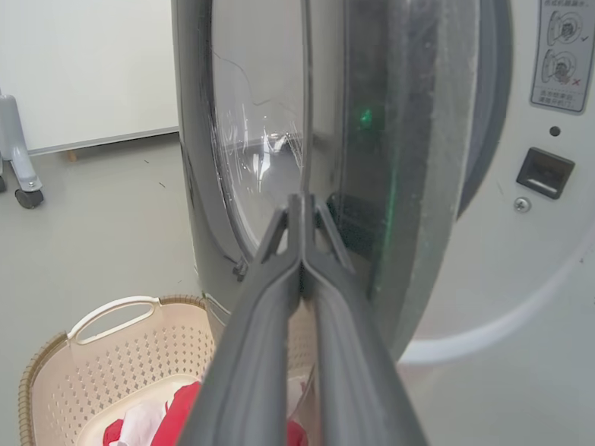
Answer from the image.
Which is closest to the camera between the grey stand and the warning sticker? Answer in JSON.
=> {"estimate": "warning sticker"}
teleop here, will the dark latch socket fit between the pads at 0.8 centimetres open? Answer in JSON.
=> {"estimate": false}
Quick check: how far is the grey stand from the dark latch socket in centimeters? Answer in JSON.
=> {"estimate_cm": 114.8}
